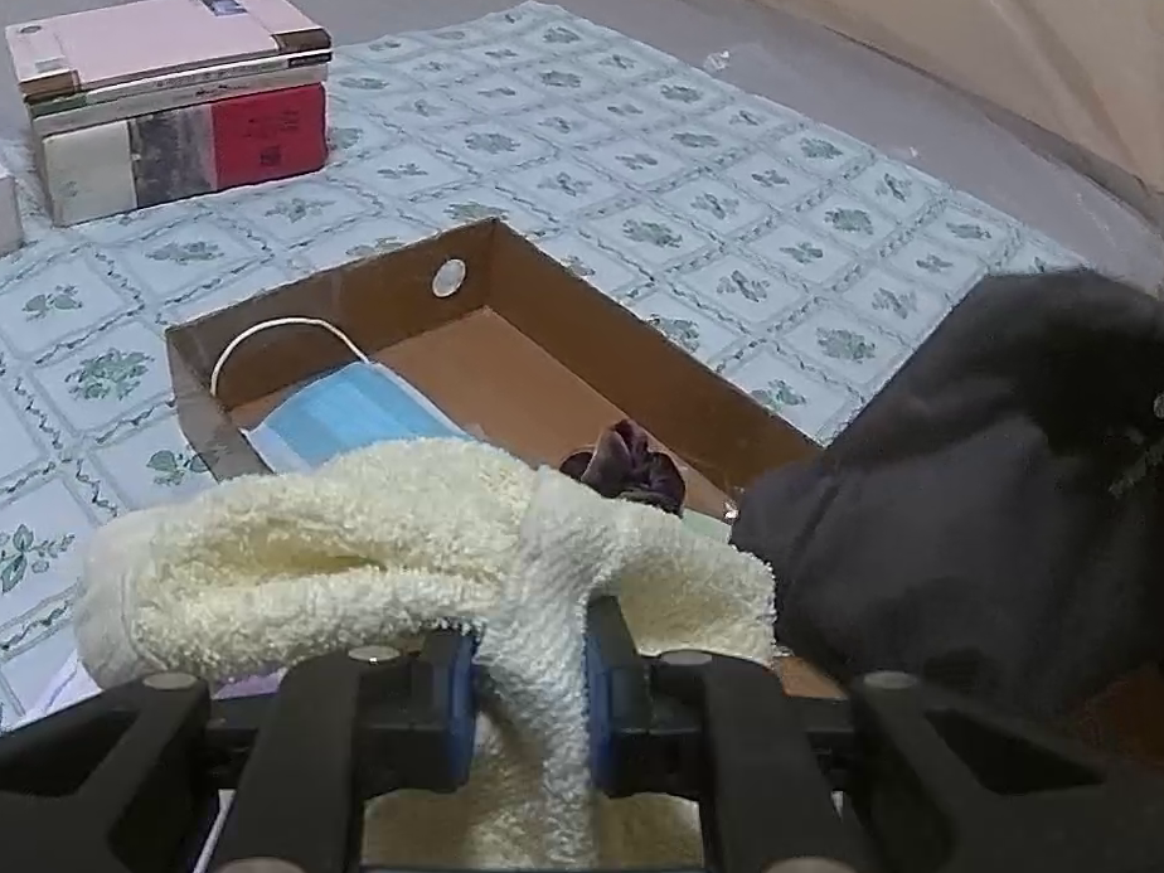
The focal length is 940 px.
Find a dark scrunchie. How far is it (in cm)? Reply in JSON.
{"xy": [625, 462], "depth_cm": 44.7}
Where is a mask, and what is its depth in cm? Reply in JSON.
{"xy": [345, 418], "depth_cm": 46.5}
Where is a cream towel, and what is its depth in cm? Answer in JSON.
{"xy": [359, 558], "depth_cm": 13.2}
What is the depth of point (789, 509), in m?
0.25
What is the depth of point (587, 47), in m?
1.06
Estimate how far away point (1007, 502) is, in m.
0.22
